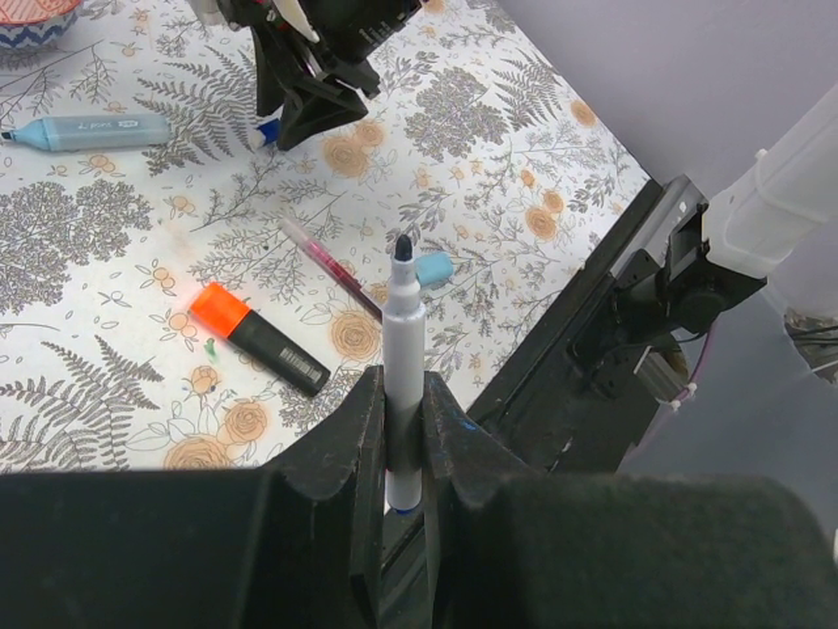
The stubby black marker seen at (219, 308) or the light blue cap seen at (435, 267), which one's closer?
The stubby black marker.
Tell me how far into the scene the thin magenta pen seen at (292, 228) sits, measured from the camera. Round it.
40 cm.
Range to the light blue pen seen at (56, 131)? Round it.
34 cm.
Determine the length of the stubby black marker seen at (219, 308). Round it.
10 cm.
